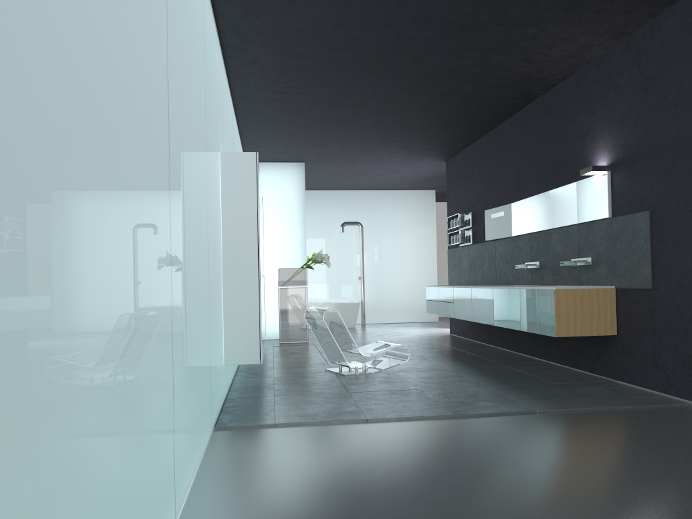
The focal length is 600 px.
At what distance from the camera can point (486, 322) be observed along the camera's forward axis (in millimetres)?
8800

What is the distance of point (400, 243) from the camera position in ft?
55.7

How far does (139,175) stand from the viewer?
7.67 feet

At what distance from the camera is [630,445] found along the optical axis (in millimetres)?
4280

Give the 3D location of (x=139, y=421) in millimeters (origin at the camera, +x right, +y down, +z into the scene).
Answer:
(-777, 560, 2254)

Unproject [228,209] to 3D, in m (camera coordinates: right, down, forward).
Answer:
(-1.23, -0.65, 6.23)

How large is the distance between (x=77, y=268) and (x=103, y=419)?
19.4 inches

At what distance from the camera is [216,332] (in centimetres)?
546

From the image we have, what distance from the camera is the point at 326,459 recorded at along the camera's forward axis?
4.11 m

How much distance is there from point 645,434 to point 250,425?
3.13 metres

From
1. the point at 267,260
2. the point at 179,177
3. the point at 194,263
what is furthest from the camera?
the point at 267,260

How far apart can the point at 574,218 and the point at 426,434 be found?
13.7 ft

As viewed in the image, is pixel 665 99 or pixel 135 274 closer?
pixel 135 274

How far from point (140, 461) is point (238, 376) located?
5541 millimetres

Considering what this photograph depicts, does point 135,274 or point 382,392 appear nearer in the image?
point 135,274

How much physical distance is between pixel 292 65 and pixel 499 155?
14.6 ft

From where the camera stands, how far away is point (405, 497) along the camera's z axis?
3.36 meters

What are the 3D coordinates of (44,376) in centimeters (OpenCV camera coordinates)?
(-67, 23, 133)

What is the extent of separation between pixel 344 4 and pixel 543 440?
13.8 feet

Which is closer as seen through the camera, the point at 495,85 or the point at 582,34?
the point at 582,34

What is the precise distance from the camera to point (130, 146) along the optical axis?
7.17 feet

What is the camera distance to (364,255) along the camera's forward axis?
55.3ft

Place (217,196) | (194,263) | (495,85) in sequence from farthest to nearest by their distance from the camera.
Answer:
(495,85) → (217,196) → (194,263)
